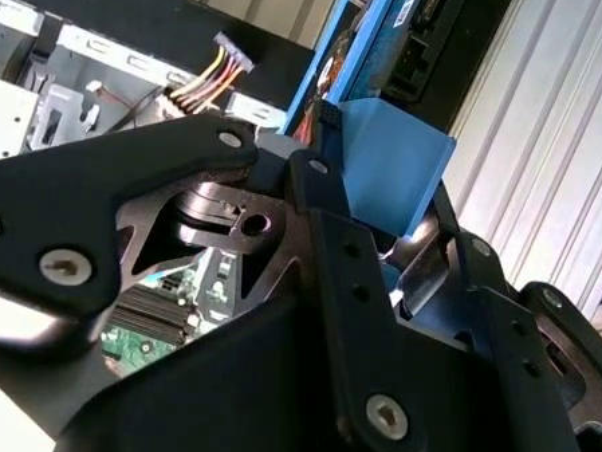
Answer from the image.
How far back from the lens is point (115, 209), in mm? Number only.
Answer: 82
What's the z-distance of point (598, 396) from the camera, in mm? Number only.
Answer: 98
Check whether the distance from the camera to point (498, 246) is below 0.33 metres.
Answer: no
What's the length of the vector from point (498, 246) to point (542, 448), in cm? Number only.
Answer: 45.0
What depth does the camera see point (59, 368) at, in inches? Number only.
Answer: 2.7
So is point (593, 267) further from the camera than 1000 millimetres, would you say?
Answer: no
